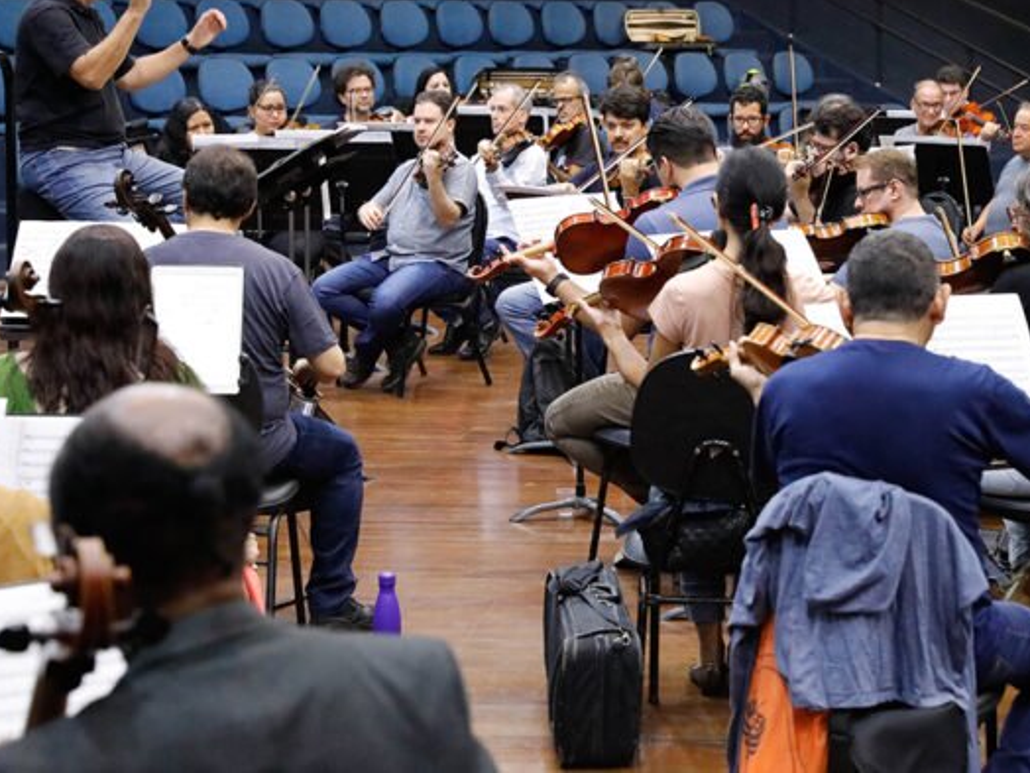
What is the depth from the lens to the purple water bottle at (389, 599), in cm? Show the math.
Opposite edges: (387, 571), (387, 634)
Real span parallel to the image plane ≈ 15.4 cm
Span in pixels = 634 - 571 = 63 px
Focal length ≈ 1850 px
Depth = focal length * real span / span in pixels = 1850 * 15.4 / 63 = 452.2 cm
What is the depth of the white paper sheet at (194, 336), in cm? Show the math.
Opposite edges: (208, 266), (209, 393)
Real span parallel to the image plane ≈ 28.5 cm
Span in pixels = sqrt((209 - 208)^2 + (393 - 266)^2) = 127 px
Depth = focal length * real span / span in pixels = 1850 * 28.5 / 127 = 415.2 cm
